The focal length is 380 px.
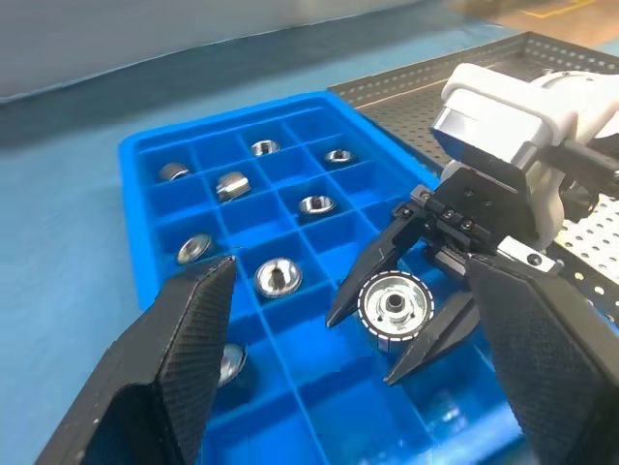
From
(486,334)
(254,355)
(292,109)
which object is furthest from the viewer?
(292,109)

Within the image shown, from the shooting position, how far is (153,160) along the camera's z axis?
0.371 m

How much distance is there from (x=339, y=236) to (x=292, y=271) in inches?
2.22

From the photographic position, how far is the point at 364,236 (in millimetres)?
300

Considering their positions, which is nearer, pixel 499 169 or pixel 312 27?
pixel 499 169

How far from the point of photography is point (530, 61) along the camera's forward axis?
607 millimetres

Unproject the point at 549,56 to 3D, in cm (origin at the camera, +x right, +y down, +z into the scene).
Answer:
(37.9, -28.6, 58.7)

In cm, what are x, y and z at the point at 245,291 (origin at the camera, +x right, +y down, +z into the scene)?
(-4.5, 3.8, 26.9)

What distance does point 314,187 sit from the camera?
0.342 meters

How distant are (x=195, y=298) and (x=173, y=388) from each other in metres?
0.018

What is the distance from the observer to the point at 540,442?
2.84 inches

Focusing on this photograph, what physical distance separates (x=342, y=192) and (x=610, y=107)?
184mm

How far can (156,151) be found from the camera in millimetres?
372

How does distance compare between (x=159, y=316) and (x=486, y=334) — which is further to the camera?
(x=486, y=334)

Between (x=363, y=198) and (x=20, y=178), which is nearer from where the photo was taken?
(x=363, y=198)

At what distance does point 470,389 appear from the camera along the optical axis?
0.726 ft

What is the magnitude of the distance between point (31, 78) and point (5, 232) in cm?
32.0

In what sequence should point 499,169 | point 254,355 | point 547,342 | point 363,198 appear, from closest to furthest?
point 547,342 → point 499,169 → point 254,355 → point 363,198

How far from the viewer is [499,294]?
8.7 cm

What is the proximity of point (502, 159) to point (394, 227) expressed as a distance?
0.264 feet

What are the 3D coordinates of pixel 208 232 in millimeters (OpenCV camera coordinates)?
(-84, -4, 316)

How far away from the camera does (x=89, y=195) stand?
0.398 m

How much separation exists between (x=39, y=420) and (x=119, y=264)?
0.129 m
